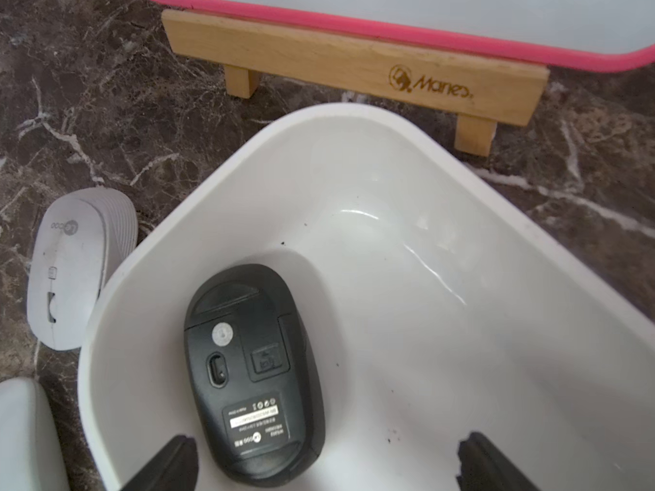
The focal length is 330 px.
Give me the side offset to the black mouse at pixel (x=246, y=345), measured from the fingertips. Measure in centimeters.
3.6 centimeters to the left
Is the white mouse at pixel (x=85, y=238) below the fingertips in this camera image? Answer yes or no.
no
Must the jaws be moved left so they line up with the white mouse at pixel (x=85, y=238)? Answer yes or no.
yes
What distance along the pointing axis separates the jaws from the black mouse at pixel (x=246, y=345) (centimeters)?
5.9 centimeters
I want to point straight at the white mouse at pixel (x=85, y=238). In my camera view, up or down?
up
